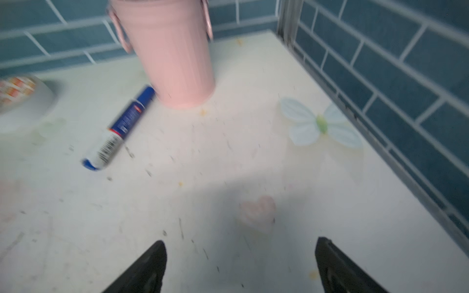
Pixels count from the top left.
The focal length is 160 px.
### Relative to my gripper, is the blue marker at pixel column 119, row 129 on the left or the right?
left

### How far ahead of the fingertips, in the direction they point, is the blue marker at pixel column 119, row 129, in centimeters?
13.2

